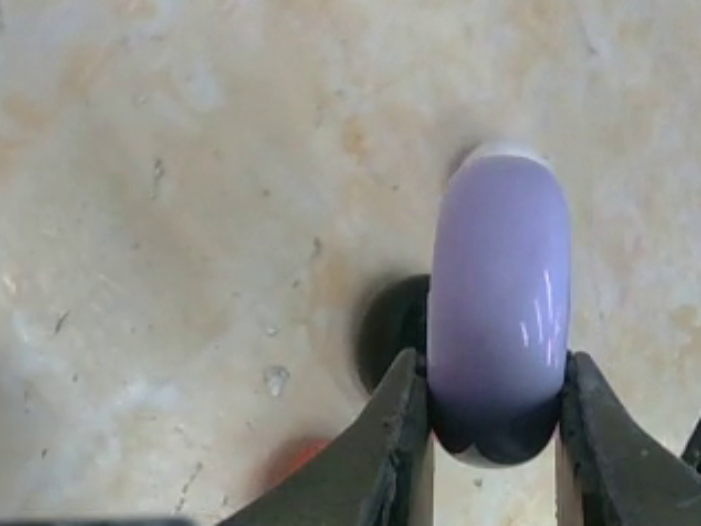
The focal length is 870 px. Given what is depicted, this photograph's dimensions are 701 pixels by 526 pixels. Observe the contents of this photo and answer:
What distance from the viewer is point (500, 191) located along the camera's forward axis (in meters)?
0.123

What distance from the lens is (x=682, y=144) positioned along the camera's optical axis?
0.435 meters

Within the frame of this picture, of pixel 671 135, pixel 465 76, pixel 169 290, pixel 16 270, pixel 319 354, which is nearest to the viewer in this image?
pixel 16 270

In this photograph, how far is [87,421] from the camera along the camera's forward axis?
218 mm

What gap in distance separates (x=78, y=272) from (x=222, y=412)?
0.052m

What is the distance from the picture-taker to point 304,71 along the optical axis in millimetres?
280

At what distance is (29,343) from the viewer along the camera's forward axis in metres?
0.213

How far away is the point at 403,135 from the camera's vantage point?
0.994 ft

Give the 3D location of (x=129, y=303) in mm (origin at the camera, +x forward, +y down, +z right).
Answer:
(230, 10, -55)

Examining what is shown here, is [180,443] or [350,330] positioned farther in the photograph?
[350,330]

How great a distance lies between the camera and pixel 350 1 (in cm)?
29.8

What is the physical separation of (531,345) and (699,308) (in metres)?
0.342

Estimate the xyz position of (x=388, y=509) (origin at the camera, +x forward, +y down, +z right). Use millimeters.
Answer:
(87, 25, 4)

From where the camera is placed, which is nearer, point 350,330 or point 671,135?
point 350,330

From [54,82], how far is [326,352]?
0.104 m

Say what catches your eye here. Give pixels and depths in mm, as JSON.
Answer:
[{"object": "glossy lilac round charging case", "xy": [500, 286], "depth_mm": 115}]

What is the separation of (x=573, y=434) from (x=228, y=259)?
15.7 centimetres

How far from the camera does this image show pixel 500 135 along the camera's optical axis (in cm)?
33.8
